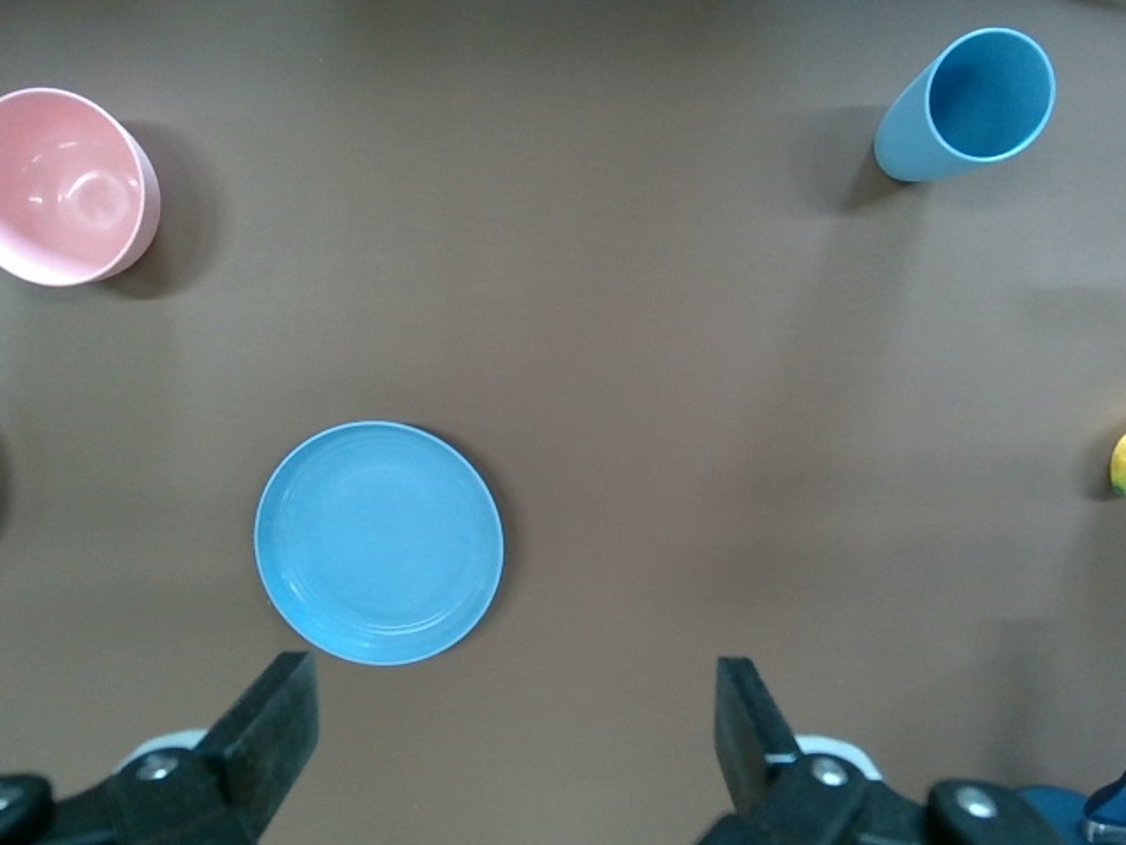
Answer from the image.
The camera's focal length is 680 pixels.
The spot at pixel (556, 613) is 0.0 centimeters above the table.
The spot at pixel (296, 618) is 1.8 centimeters above the table.
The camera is 54.2 centimeters above the table.
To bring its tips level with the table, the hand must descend 38.7 centimeters.
